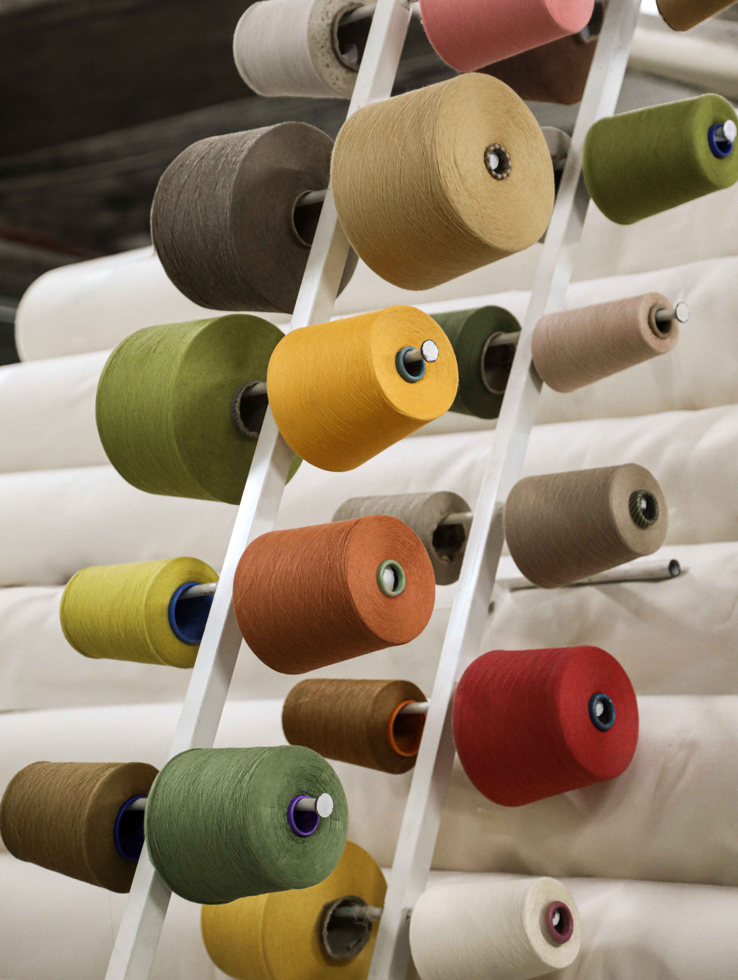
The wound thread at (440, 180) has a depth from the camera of 1.49 m.
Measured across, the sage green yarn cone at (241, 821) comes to 0.18 m.
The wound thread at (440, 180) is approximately 0.21 m in width.
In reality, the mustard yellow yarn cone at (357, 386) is 0.18 m wide.
